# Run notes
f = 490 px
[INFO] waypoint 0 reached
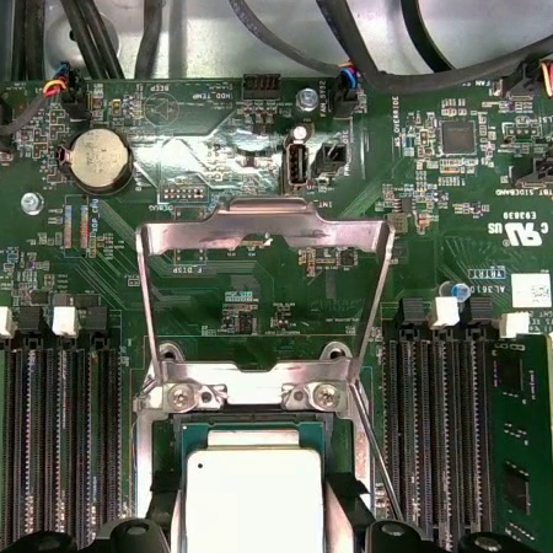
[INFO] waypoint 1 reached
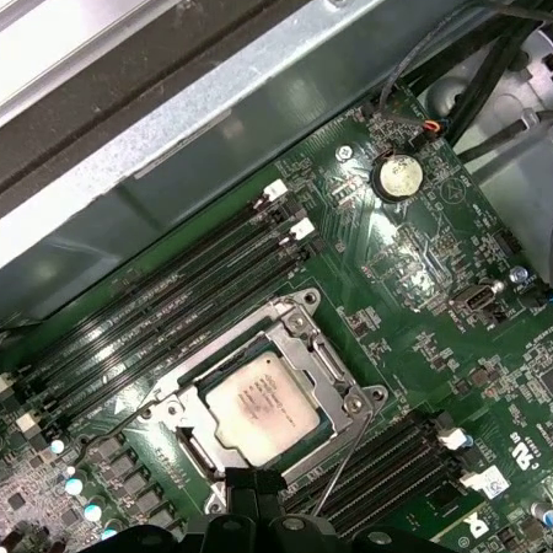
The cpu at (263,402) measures 4.4 centimetres across.
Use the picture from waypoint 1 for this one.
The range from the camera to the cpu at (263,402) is 22.1 centimetres.
